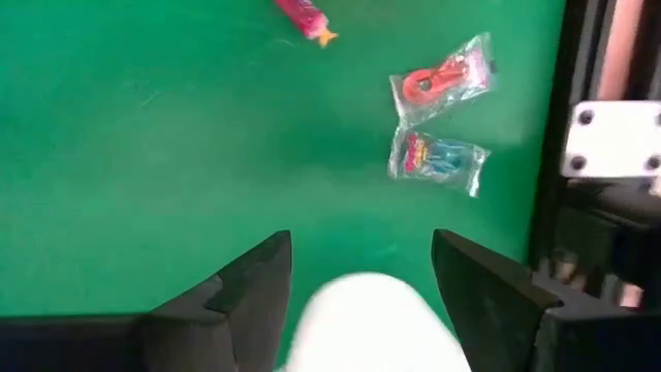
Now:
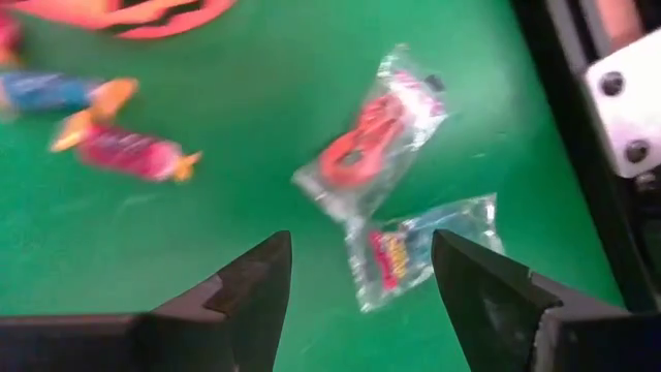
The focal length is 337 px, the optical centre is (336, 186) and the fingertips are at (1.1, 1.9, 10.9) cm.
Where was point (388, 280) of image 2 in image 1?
[407, 166]
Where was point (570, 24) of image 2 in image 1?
[583, 65]
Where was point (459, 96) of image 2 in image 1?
[500, 82]
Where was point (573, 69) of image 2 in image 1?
[570, 101]
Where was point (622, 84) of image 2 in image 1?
[590, 120]
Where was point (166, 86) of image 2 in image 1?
out of view
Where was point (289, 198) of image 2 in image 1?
[377, 88]
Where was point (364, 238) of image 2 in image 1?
[405, 136]
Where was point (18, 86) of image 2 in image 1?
out of view
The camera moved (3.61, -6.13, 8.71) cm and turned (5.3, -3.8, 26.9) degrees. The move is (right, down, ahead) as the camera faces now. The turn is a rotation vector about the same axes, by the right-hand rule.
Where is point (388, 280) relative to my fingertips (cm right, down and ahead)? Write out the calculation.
In image 1: (407, 166)
Lens distortion: small
Without the rotation = (407, 166) rotated by (-5.3, 3.8, -26.9) degrees = (420, 161)
Parallax in y = 161 - 280 = -119 px
Pixels from centre = 161 - 186 = -25 px
Depth = (focal length · move down - pixels from centre · move ahead) / parallax = (337 · (-6.13) - (-25) · 8.71) / (-119) = (-2065.81 - (-217.75)) / (-119) = -1848.06 / (-119) = 15.5 cm
Right of the camera = (x - centre x) · depth / focal length = (388 - 336) · 15.5 / 337 = 2.4 cm
Down from the camera = (y - centre y) · depth / focal length = (280 - 186) · 15.5 / 337 = 4.3 cm
Offset = (right, down, depth) - fingertips = (2.4, 4.3, 15.5) - (1.1, 1.9, 10.9) = (1.3, 2.4, 4.6) cm
Between the fingers? no
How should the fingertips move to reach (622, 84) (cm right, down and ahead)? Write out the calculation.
In image 1: (590, 120)
Lens distortion: small
Without the rotation = (590, 120) rotated by (-5.3, 3.8, -26.9) degrees = (565, 34)
Parallax in x = 565 - 622 = -57 px
Pixels from centre = 565 - 336 = 229 px
Depth = (focal length · move right - pixels from centre · move ahead) / parallax = (337 · 3.61 - 229 · 8.71) / (-57) = (1216.57 - 1994.59) / (-57) = -778.02 / (-57) = 13.6 cm
Right of the camera ≈ 11.7 cm
Down from the camera ≈ -4.2 cm
Offset = (right, down, depth) - fingertips = (11.7, -4.2, 13.6) - (1.1, 1.9, 10.9) = (10.6, -6.1, 2.7) cm
Between the fingers? no
